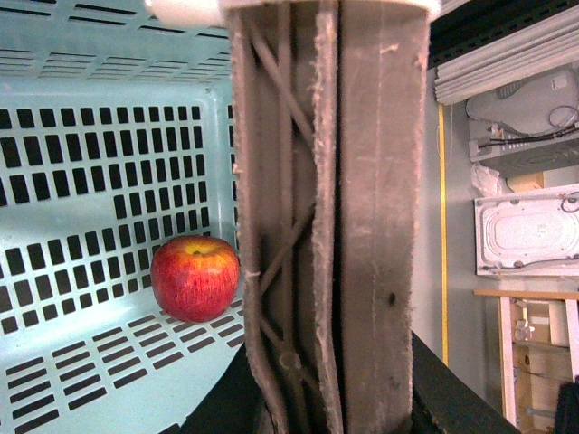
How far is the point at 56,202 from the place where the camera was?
0.27m

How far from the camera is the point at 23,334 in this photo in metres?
0.28

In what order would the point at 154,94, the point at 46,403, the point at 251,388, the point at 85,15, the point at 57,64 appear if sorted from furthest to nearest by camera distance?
the point at 154,94
the point at 57,64
the point at 85,15
the point at 251,388
the point at 46,403

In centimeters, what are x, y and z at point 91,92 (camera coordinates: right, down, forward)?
(-14.5, -9.4, 26.3)

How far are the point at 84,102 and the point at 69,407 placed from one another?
28.6 centimetres

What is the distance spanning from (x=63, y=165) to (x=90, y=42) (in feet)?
0.37

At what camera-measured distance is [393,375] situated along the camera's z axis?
0.211 ft

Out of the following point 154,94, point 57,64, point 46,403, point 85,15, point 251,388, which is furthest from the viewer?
point 154,94

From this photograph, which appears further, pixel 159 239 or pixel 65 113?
pixel 159 239

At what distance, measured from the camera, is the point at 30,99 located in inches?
9.48

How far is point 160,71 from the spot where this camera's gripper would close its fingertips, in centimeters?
23.6

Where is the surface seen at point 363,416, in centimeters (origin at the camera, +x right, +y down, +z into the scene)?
(1.3, 3.5, 6.5)

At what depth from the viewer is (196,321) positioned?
12.30 inches

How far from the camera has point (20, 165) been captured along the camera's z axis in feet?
0.81

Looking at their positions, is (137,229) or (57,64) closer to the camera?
(57,64)

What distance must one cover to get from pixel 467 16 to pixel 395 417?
31.24 inches

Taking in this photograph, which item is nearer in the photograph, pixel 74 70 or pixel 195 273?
pixel 74 70

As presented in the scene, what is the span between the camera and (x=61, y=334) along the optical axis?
0.29 metres

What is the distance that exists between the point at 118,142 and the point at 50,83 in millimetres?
59

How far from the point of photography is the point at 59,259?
10.99 inches

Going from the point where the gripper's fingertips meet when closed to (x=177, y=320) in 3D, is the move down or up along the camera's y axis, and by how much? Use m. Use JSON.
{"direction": "down", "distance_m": 0.066}

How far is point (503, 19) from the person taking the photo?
2.067ft

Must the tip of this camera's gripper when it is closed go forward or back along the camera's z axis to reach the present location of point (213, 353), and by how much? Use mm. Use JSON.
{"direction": "back", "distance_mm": 42}

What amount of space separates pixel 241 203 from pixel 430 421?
1.94 inches

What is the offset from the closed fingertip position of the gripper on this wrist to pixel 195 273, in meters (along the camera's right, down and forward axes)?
(-0.087, 0.023, 0.199)

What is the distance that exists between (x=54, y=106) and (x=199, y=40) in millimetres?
119

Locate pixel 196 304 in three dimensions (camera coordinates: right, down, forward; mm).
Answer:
(-78, 71, 304)
